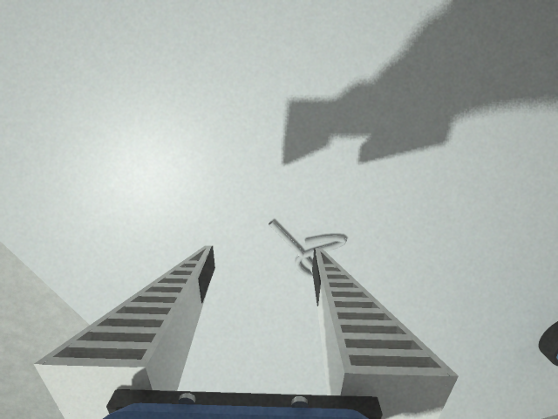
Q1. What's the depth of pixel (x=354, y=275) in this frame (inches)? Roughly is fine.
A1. Roughly 12 in

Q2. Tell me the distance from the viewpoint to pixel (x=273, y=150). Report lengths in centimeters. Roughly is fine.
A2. Roughly 25 cm

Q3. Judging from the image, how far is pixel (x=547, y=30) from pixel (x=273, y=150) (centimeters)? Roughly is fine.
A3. Roughly 24 cm

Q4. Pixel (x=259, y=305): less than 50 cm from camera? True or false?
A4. True

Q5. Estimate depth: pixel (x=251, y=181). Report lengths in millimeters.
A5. Roughly 260 mm

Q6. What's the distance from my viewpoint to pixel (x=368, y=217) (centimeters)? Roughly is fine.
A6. Roughly 28 cm

